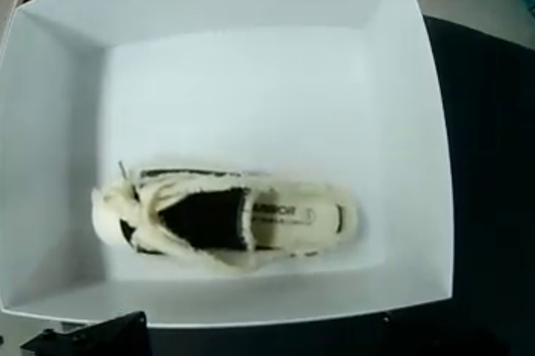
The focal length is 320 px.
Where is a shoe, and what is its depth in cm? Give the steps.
Location: (234, 221)
Edges: (220, 268), (227, 173)
Apparent size = √((227 − 220)² + (268 − 173)²) = 95 px
Physical size ≈ 8.2 cm
Depth = focal length × physical size ÷ apparent size = 320 × 8.2 ÷ 95 = 27.6 cm
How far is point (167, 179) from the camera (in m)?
0.262
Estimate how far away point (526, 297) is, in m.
0.345
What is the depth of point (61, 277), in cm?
30.5
